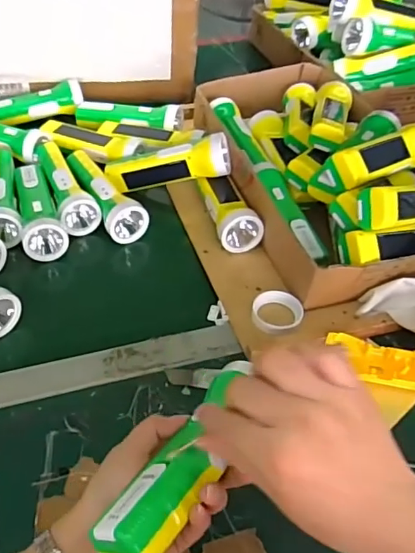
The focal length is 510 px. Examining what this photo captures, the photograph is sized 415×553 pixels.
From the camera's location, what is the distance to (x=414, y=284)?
1.819 feet

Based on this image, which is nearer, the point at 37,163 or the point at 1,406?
the point at 1,406

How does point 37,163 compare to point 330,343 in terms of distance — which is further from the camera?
point 37,163

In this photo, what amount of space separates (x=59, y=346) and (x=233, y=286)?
233 millimetres

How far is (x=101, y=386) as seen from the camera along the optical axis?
493mm

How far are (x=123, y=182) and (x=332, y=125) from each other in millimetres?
280

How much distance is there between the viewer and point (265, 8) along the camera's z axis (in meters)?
1.065

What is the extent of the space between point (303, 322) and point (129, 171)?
32.0 cm

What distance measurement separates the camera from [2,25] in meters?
0.788

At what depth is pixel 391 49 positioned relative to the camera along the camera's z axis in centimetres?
83.1

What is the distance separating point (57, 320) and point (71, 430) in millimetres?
207

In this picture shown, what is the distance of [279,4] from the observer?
104.8 centimetres

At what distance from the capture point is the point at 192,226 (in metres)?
0.681

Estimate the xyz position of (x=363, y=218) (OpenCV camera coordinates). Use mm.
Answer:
(155, -57, 532)

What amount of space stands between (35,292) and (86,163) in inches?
7.60

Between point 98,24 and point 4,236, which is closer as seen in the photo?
point 4,236

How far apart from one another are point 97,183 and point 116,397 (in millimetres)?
304

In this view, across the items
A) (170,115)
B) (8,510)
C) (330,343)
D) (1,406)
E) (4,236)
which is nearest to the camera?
(8,510)

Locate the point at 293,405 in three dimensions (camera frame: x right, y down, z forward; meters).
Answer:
(0.043, 0.065, 0.256)

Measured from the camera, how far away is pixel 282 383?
0.263 m

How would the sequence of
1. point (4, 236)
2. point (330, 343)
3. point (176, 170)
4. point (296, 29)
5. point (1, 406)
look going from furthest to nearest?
point (296, 29) > point (176, 170) > point (4, 236) > point (330, 343) > point (1, 406)

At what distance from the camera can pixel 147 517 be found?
0.915 feet

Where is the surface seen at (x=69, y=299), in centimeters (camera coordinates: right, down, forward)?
(-18.0, 3.1, 64.5)
